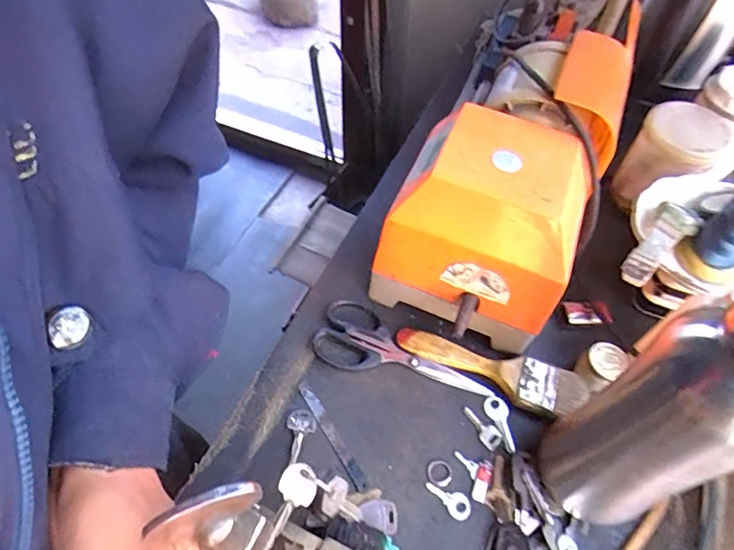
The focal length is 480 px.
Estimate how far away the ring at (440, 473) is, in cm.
41.0
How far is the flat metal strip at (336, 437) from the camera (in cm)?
42.1
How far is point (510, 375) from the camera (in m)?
0.45
